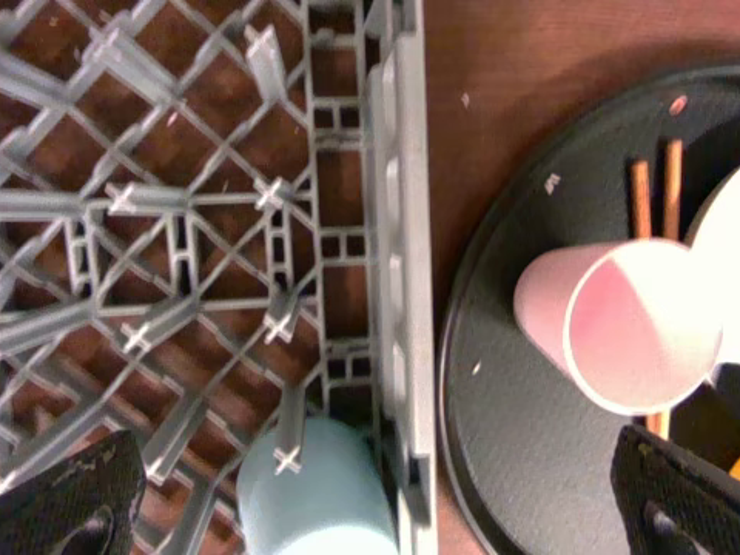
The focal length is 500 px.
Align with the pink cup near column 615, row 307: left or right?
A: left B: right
B
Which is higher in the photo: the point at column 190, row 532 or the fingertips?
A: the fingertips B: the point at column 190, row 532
A
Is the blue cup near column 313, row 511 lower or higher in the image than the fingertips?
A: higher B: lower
B
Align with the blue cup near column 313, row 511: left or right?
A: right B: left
B
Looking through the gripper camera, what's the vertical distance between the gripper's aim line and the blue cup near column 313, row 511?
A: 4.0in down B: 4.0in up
A
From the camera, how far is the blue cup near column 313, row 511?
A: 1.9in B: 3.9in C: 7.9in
C
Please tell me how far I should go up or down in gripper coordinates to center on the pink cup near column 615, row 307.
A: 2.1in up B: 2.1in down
B
